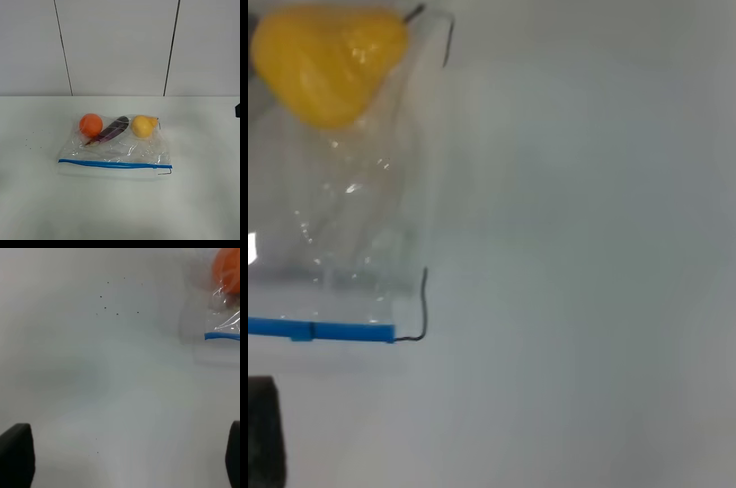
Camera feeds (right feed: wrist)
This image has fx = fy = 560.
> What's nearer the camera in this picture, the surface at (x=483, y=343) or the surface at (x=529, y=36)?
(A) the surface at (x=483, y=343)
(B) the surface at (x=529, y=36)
A
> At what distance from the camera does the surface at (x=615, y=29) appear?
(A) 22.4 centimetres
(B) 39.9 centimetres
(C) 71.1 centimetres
B
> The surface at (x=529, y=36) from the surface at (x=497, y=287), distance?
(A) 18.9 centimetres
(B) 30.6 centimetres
A
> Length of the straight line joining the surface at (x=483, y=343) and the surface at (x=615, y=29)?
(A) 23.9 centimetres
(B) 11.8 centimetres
A
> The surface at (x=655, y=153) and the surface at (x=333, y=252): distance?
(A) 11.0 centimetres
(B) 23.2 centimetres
B
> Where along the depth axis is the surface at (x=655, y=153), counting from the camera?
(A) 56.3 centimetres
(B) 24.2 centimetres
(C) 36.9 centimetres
C
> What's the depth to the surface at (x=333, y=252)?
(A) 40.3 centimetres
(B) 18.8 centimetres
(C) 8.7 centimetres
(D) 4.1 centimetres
A
